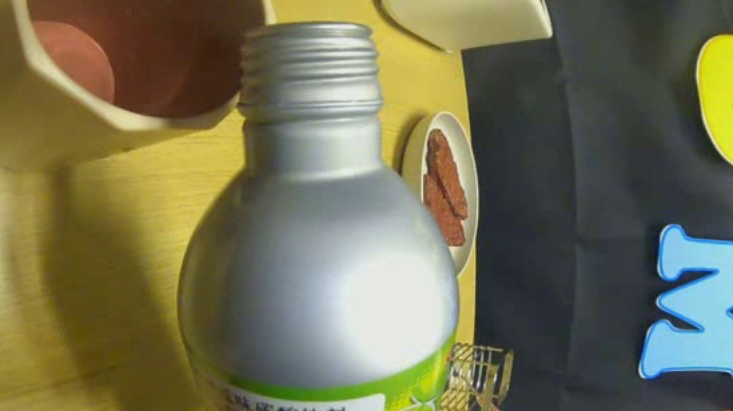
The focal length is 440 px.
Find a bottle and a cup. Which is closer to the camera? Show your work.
Bottle: at (318, 280), depth ≈ 7.7 cm
Cup: at (99, 64), depth ≈ 18.2 cm
Depths: 7.7 < 18.2
Answer: bottle
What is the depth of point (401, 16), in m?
0.430
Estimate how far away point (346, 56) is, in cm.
7.5
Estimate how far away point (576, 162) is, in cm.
65.3
